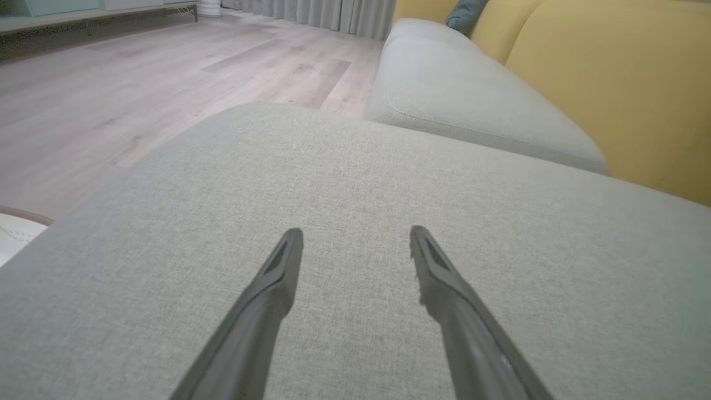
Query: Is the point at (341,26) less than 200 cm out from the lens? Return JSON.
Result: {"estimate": false}
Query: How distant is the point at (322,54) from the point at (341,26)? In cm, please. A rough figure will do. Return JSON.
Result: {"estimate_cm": 132}
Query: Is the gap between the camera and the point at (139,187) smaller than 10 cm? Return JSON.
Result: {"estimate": false}
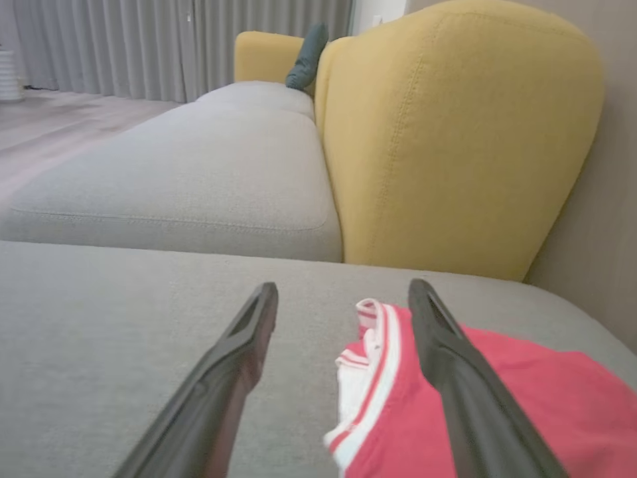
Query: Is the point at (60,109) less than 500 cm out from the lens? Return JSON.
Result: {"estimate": true}
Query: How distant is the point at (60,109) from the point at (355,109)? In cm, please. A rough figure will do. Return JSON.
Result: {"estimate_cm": 294}
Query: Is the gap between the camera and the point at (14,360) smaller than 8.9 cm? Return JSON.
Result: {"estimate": false}
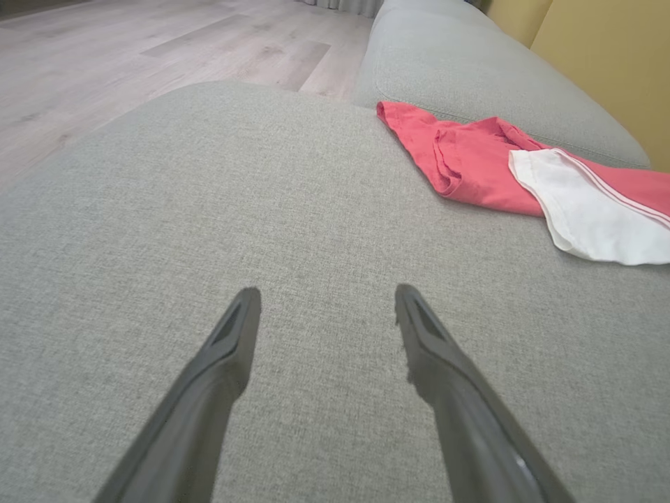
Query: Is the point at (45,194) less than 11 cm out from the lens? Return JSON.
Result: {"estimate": false}
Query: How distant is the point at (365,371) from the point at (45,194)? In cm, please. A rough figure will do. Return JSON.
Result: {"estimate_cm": 24}
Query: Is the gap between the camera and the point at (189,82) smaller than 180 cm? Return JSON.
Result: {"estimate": true}
